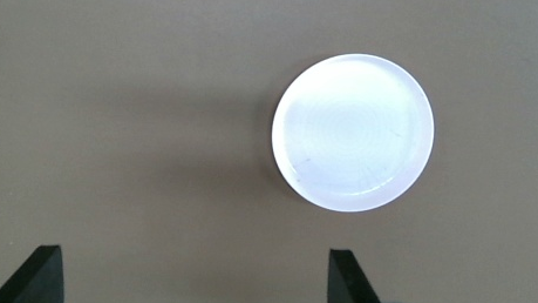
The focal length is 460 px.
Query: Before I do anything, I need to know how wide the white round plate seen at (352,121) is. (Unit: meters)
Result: Close to 0.183 m.
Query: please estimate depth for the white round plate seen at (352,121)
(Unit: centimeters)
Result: The white round plate seen at (352,121) sits about 52.6 cm away.
